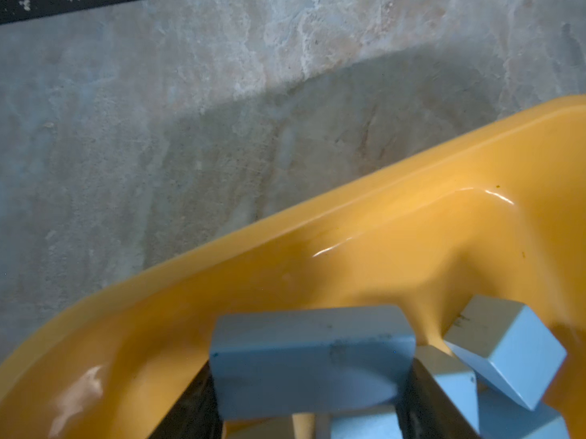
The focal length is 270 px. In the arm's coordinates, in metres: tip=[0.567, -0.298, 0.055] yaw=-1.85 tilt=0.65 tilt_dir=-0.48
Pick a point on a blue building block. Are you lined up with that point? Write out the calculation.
Blue building block: pixel (326, 360)
Where the gripper would land if lowered straight down: (309, 366)
Offset right in the image ≈ 0.003 m
Offset up in the image ≈ 0.007 m
Image right, in the arm's axes = (cos(yaw), sin(yaw)) = (cos(-1.85), sin(-1.85)) = (-0.276, -0.961)
Image up, in the arm's axes = (-sin(yaw), cos(yaw)) = (0.961, -0.276)
Move = offset right · image right + offset up · image up = 0.003 · (-0.276, -0.961) + 0.007 · (0.961, -0.276) = (0.006, -0.005) m
Goal = tip + move = (0.567, -0.298) + (0.006, -0.005) = (0.573, -0.303) m
Distance to move = √(0.006² + (-0.005)²) = 0.008 m
Lined up (within 0.02 m)? 0.008 < 0.02, so yes
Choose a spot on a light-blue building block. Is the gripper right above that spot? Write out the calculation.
Light-blue building block: pixel (499, 337)
Where the gripper would land if lowered straight down: (309, 366)
Offset right in the image ≈ 0.087 m
Offset up in the image ≈ 0.003 m
Image right, in the arm's axes = (cos(yaw), sin(yaw)) = (cos(-1.85), sin(-1.85)) = (-0.276, -0.961)
Image up, in the arm's axes = (-sin(yaw), cos(yaw)) = (0.961, -0.276)
Move = offset right · image right + offset up · image up = 0.087 · (-0.276, -0.961) + 0.003 · (0.961, -0.276) = (-0.021, -0.084) m
Goal = tip + move = (0.567, -0.298) + (-0.021, -0.084) = (0.546, -0.382) m
Distance to move = √((-0.021)² + (-0.084)²) = 0.087 m
Lined up (within 0.02 m)? 0.087 ≥ 0.02, so no
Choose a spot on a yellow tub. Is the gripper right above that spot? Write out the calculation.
Yellow tub: pixel (547, 212)
Where the gripper would land if lowered straight down: (309, 366)
Offset right in the image ≈ 0.139 m
Offset up in the image ≈ 0.060 m
Image right, in the arm's axes = (cos(yaw), sin(yaw)) = (cos(-1.85), sin(-1.85)) = (-0.276, -0.961)
Image up, in the arm's axes = (-sin(yaw), cos(yaw)) = (0.961, -0.276)
Move = offset right · image right + offset up · image up = 0.139 · (-0.276, -0.961) + 0.060 · (0.961, -0.276) = (0.019, -0.150) m
Goal = tip + move = (0.567, -0.298) + (0.019, -0.150) = (0.586, -0.448) m
Distance to move = √(0.019² + (-0.150)²) = 0.151 m
Lined up (within 0.02 m)? 0.151 ≥ 0.02, so no
